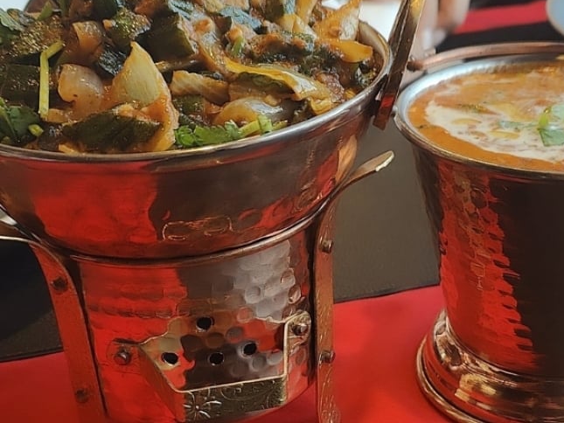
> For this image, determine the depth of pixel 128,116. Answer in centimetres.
34.8 centimetres
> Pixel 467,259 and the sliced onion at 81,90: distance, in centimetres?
14.9 centimetres
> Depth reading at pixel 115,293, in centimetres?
37.6 centimetres
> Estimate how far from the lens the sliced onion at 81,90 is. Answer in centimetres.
36.6 centimetres
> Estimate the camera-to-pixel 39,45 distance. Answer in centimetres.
38.1 centimetres
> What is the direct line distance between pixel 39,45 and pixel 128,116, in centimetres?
5.4 centimetres
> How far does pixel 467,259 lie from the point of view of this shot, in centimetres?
41.8 centimetres
